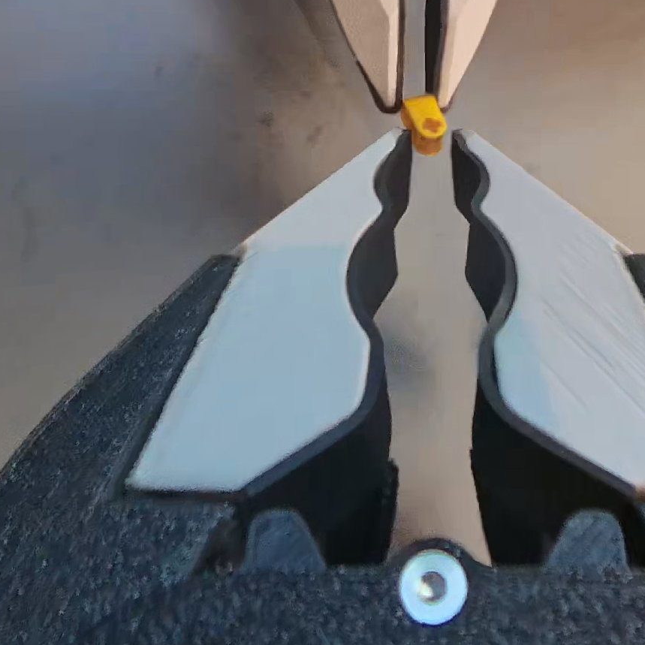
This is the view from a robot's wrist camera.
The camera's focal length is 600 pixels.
**Find out if point (149, 245) is farther than 10 centimetres from the camera
Answer yes or no.**
yes

**So how far away from us is point (597, 477) in this picture?**
6.4 centimetres

**Report the depth value at point (104, 28).**
17.5 centimetres

